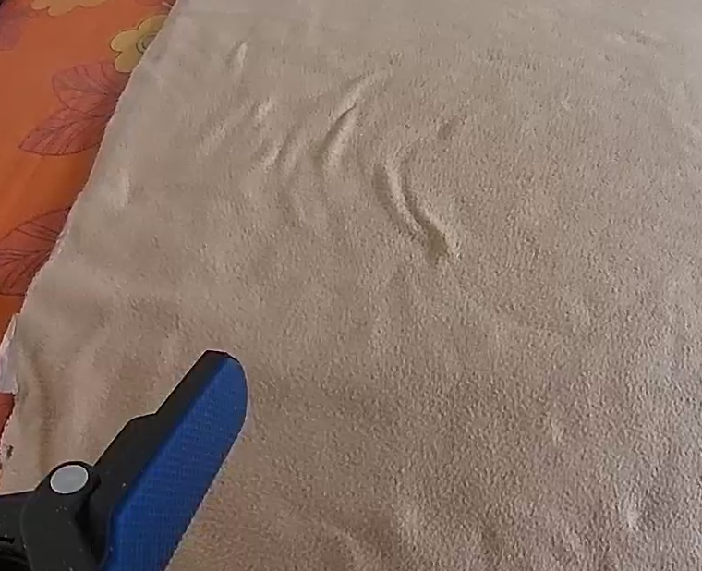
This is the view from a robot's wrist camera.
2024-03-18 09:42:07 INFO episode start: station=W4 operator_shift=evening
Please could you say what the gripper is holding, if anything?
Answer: Nothing visible
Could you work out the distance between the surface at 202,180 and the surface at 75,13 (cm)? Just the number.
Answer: 23.9
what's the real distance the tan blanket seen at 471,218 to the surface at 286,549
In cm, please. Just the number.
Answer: 17.6
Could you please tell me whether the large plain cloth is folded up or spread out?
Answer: Spread out, slightly wrinkled
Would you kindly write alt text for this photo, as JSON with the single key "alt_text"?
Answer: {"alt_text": "A beige cloth beside an orange floral surface, with a blue and black gripper finger at the lower left."}
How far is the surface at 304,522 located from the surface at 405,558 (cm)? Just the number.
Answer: 3.9
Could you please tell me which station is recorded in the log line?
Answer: The station recorded is W4.
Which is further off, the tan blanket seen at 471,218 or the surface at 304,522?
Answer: tan blanket seen at 471,218
